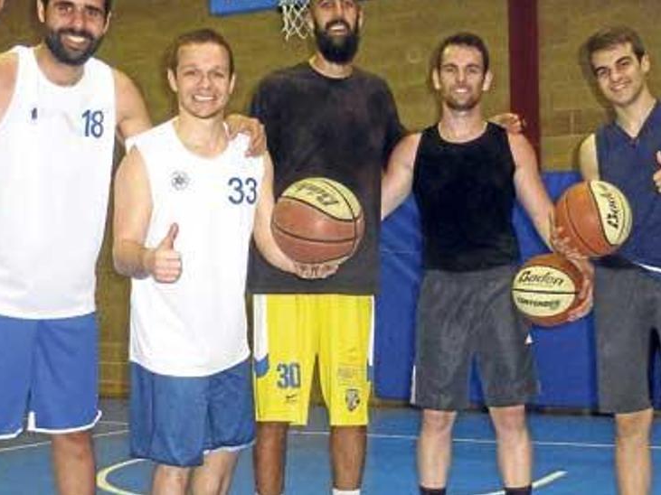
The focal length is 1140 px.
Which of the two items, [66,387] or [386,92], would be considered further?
[386,92]

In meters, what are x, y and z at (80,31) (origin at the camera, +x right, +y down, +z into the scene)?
(-0.88, -0.76, 4.09)

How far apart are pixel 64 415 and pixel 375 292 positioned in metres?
1.44

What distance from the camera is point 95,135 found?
425cm

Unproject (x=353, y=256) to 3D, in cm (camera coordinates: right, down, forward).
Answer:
(10, 4, 480)

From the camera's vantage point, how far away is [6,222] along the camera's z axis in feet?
13.4

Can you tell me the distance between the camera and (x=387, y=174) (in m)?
5.08

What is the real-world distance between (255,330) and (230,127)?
956 millimetres

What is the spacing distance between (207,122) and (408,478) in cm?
343

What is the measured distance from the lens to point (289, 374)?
4729 mm

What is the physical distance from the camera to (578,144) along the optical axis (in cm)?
1024

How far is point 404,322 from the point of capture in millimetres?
9567

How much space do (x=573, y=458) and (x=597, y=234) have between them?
136 inches

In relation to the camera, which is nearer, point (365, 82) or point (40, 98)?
point (40, 98)

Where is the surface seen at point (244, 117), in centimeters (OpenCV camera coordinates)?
(-33, -49, 438)

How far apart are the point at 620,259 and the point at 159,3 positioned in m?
9.13

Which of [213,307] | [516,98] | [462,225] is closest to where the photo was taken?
[213,307]

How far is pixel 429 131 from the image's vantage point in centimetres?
504

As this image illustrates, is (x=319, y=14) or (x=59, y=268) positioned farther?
(x=319, y=14)

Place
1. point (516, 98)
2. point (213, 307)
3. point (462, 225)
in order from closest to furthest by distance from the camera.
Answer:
point (213, 307)
point (462, 225)
point (516, 98)

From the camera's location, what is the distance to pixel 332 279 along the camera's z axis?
4791mm

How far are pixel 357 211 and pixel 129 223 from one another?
88 centimetres

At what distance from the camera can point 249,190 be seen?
4184 millimetres
